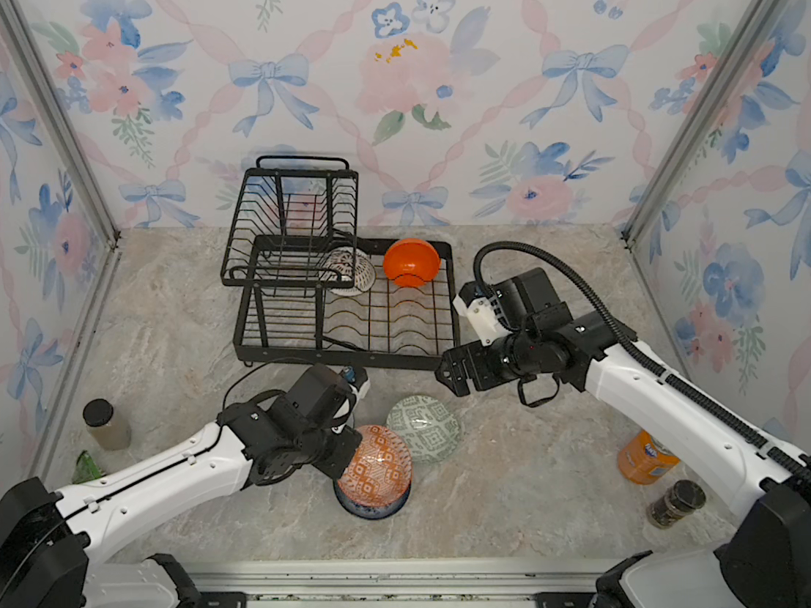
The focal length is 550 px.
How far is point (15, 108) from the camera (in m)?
0.92
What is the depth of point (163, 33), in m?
0.92
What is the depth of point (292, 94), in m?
1.02
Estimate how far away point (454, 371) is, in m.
0.74
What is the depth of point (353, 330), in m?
1.05
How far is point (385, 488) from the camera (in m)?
0.82
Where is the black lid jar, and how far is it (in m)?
(99, 417), 0.844 m
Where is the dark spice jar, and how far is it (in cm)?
(672, 507), 78.6 cm
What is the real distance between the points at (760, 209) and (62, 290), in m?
1.26
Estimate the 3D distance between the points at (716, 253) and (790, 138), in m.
0.24
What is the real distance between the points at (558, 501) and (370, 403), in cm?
33.7
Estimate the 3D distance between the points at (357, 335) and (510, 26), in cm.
60.2
